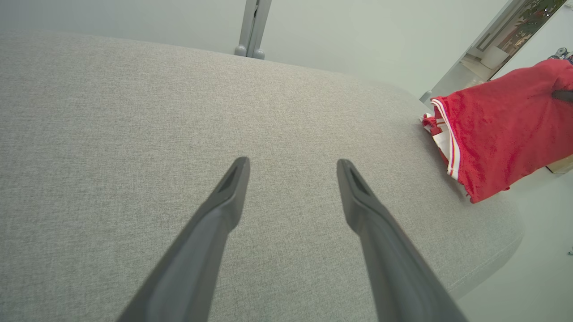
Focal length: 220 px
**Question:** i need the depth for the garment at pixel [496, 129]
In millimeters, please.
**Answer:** Around 355 millimeters

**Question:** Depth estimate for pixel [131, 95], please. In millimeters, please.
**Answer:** Around 259 millimeters

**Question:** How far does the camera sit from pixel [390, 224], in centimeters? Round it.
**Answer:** Around 7 centimeters

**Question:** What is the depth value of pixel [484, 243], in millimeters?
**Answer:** Around 334 millimeters

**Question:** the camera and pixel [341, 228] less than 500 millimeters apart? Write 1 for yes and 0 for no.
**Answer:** 1

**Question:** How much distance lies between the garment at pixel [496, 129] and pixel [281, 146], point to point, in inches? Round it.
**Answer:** Around 15 inches

